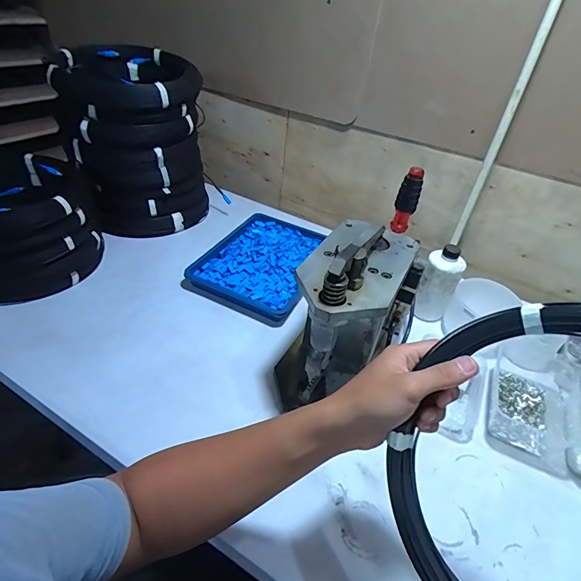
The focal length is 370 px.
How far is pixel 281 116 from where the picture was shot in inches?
40.02

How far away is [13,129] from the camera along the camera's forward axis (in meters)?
1.236

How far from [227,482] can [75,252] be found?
21.47 inches

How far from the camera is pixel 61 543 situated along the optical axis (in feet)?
0.908

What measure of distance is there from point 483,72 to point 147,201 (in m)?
0.798

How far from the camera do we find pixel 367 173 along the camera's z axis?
1017 millimetres

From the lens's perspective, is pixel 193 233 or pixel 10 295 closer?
pixel 10 295

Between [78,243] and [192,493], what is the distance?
1.754 feet

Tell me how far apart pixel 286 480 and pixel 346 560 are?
180 millimetres

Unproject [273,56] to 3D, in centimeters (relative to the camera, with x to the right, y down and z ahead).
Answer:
(-4.4, -60.2, 96.3)

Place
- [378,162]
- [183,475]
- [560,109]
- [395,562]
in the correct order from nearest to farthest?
1. [183,475]
2. [395,562]
3. [560,109]
4. [378,162]

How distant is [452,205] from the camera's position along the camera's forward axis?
95.2cm

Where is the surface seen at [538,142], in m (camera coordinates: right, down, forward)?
(0.526, -0.313, 0.794)

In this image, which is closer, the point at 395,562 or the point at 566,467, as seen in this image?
the point at 395,562

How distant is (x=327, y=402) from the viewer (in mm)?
343

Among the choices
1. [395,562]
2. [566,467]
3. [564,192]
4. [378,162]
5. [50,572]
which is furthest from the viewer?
[378,162]

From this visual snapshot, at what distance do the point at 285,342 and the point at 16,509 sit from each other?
471 millimetres

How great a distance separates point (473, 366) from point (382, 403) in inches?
3.19

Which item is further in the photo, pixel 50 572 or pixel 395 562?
pixel 395 562

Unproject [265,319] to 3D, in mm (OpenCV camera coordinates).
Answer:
(-49, 58, 733)

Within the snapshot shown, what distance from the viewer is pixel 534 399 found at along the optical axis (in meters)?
0.648

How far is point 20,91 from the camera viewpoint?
46.67 inches

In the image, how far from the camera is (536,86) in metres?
0.734
